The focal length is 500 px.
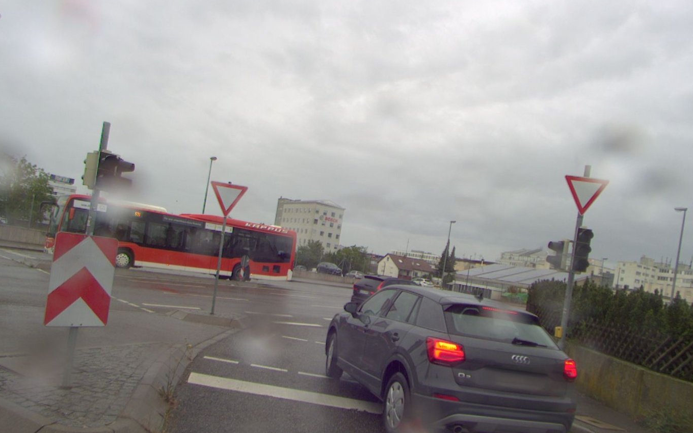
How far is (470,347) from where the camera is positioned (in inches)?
169

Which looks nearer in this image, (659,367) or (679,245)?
(659,367)

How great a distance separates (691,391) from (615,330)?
1991mm

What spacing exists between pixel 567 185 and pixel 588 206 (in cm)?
60

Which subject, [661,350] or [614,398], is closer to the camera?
[661,350]

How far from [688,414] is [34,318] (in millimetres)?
10094

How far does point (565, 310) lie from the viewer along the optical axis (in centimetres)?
1034

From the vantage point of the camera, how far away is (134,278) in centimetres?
433

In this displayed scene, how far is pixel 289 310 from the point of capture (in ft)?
55.2

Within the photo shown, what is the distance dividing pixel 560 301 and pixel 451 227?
143 ft

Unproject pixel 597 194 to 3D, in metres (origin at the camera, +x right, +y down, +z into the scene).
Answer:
(4.88, -0.39, 9.80)

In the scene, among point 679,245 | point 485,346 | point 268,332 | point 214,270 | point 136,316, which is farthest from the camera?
point 679,245

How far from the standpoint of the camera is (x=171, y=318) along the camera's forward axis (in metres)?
10.8

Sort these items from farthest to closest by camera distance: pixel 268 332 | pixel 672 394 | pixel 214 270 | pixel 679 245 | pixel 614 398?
pixel 679 245 → pixel 214 270 → pixel 268 332 → pixel 614 398 → pixel 672 394

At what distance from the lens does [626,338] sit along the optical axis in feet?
28.7

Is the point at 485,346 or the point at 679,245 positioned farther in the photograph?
the point at 679,245

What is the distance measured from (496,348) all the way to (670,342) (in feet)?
15.6

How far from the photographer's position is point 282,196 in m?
11.6

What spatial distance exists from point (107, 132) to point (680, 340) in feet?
31.1

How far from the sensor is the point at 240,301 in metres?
17.3

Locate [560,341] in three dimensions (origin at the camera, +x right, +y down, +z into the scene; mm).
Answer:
(2106, 1189, 4857)

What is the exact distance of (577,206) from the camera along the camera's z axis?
9.85 metres

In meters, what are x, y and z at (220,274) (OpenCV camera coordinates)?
(-6.47, 2.89, 25.79)
